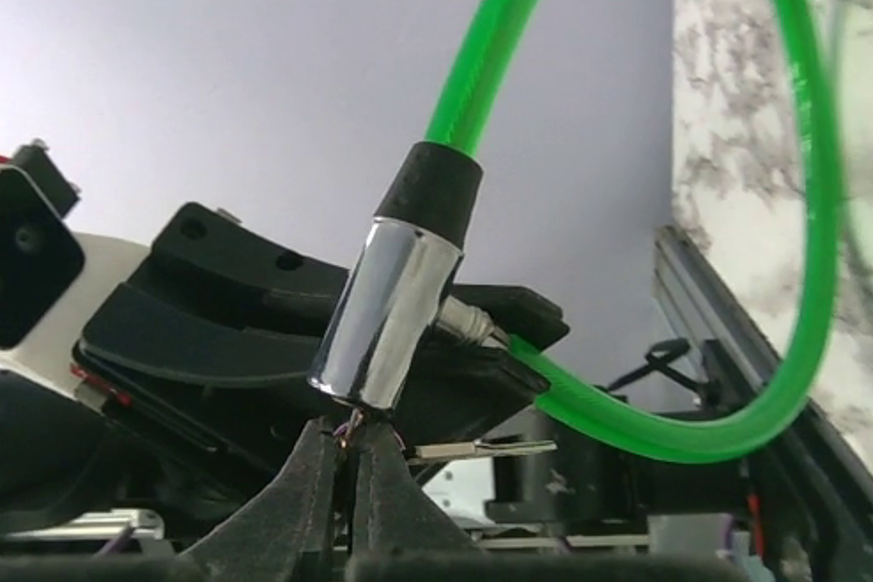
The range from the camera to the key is 18.2 centimetres.
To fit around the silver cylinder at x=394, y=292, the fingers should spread 1.8 centimetres.
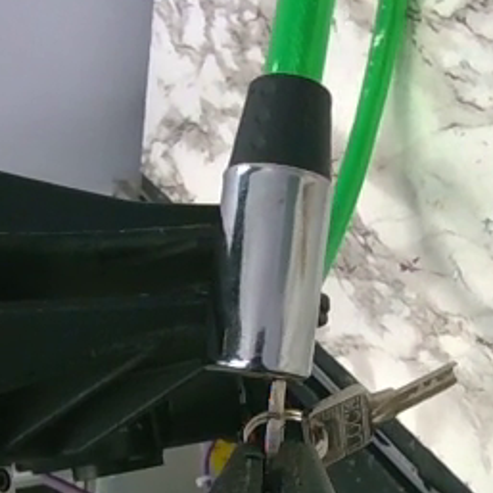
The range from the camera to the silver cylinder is 13.9 centimetres.
